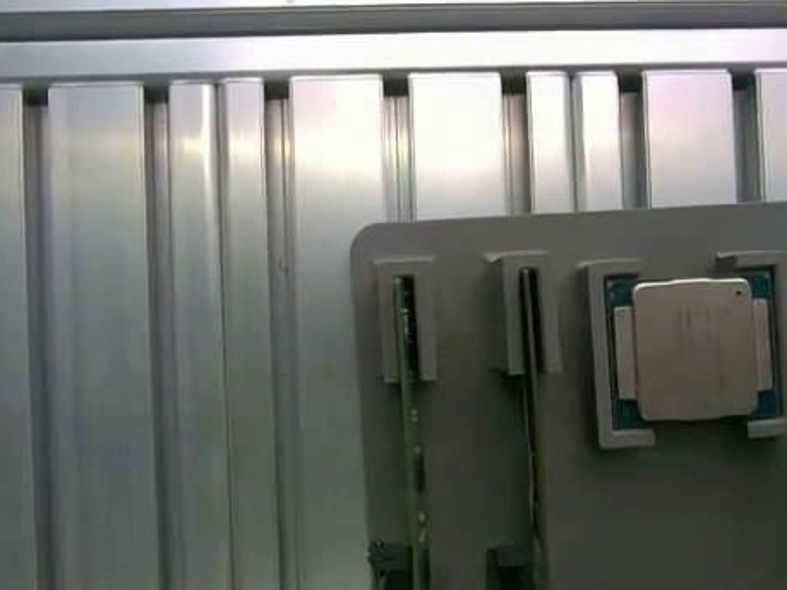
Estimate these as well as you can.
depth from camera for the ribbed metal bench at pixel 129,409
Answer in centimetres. around 22.0 centimetres
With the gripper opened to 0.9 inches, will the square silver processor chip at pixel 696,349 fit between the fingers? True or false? false
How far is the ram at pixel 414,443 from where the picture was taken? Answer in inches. around 7.9 inches
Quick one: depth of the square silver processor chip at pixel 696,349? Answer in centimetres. around 20.6 centimetres
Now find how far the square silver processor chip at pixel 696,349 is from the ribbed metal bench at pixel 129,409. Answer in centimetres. around 18.2 centimetres
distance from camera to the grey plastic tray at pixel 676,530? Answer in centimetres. around 22.0 centimetres
